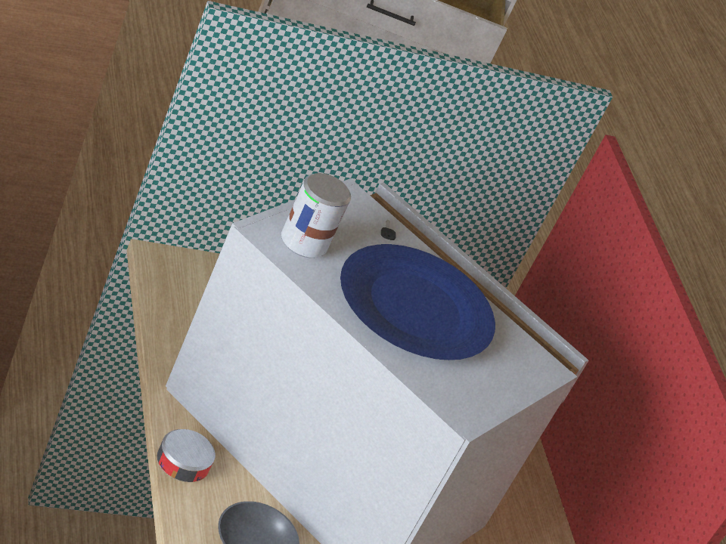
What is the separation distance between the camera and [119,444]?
3.306 metres

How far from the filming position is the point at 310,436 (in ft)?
8.271

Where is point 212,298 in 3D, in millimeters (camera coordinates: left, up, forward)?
(231, -40, 2573)

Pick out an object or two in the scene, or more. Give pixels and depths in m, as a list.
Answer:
- key (388, 232): 2.623 m

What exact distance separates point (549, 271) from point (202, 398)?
2.585 ft

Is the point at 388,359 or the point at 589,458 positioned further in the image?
the point at 589,458

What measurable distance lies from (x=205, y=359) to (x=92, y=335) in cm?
53.6

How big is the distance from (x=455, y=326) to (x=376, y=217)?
24.7 cm

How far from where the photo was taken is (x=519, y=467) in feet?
8.663

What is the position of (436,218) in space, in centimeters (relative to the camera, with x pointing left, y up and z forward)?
(-13.3, 9.7, 304.7)

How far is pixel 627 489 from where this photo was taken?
2.750m

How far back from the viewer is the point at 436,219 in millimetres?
3048

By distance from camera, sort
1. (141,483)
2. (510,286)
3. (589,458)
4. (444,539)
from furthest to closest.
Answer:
(510,286)
(141,483)
(589,458)
(444,539)

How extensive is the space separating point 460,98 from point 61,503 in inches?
47.52

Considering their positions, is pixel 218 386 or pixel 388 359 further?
pixel 218 386

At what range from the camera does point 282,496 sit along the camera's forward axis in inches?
102.35

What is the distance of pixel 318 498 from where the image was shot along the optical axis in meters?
2.550

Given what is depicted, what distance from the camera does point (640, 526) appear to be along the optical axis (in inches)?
106.08
